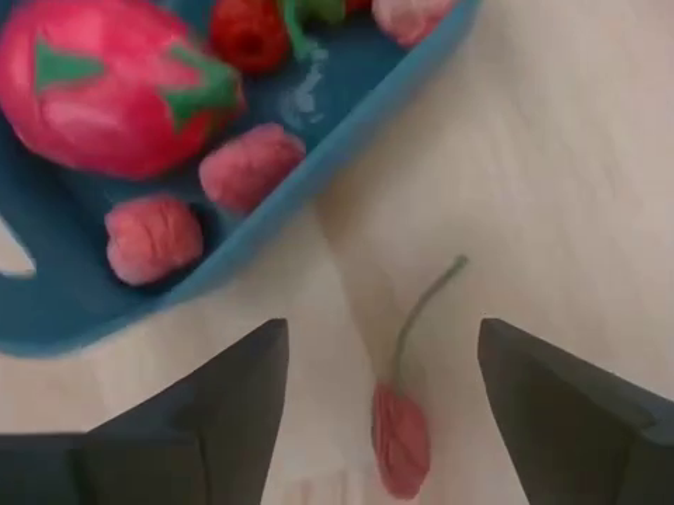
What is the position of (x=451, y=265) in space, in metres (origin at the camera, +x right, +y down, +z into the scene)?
(0.033, 0.004, 0.131)

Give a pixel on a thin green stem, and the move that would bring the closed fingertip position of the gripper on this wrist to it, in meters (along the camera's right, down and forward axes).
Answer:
[402, 338], offset (0.006, 0.006, 0.025)

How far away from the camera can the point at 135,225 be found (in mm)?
131

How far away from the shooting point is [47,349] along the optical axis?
0.091 m

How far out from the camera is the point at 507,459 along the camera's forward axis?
0.125m

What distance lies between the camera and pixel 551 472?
7.5cm

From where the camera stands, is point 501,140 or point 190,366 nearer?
point 501,140

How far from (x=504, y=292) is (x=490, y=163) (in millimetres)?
37

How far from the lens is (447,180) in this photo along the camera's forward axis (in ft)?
0.433

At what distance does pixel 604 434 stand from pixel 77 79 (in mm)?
130

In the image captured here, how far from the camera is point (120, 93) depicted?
11.1 cm

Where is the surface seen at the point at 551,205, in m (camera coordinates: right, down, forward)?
(0.060, -0.013, 0.125)

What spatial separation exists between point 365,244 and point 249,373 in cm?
7.0

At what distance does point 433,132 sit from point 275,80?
52 millimetres

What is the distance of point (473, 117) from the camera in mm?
131

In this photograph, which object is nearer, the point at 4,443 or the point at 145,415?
the point at 4,443

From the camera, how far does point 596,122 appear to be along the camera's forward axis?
12.3cm

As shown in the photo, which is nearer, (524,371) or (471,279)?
(524,371)
